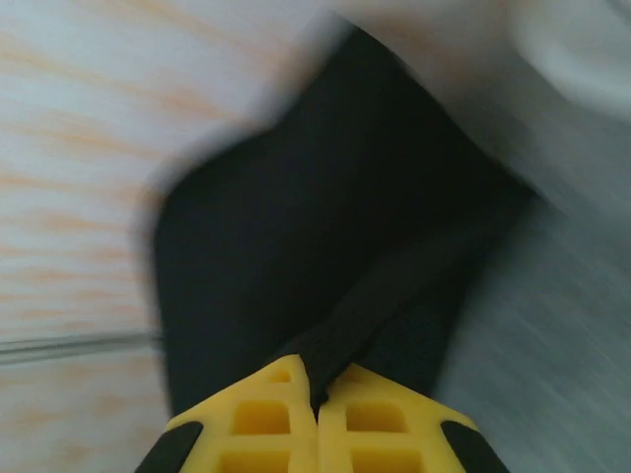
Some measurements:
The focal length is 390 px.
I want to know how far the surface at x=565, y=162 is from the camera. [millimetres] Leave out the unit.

290

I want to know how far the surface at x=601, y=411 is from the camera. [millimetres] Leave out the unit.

263

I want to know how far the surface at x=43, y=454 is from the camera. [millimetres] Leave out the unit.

656

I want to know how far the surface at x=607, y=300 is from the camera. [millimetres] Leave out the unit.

264

